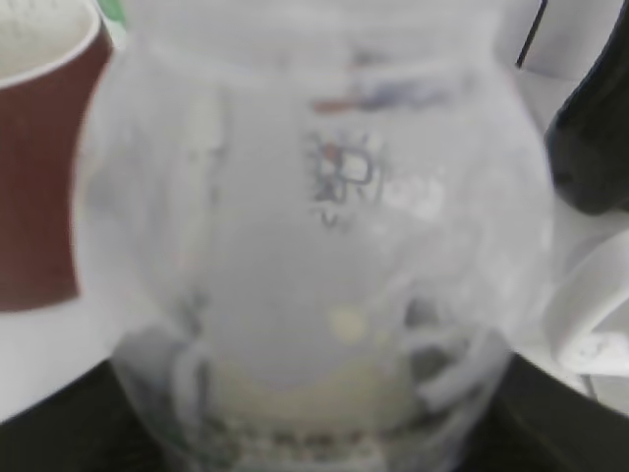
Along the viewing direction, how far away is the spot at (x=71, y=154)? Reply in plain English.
That's 13.3 cm.
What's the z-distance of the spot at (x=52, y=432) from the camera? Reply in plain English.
Maybe 6.4 cm.
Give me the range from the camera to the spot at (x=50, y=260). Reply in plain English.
Approximately 14.4 cm.
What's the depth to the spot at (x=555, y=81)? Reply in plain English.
Maybe 31.9 cm.
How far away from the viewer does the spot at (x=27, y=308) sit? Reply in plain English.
It's about 15.5 cm away.
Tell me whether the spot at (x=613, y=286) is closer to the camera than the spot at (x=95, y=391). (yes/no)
no
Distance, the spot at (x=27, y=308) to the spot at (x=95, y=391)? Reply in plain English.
Somewhere around 10.0 cm.
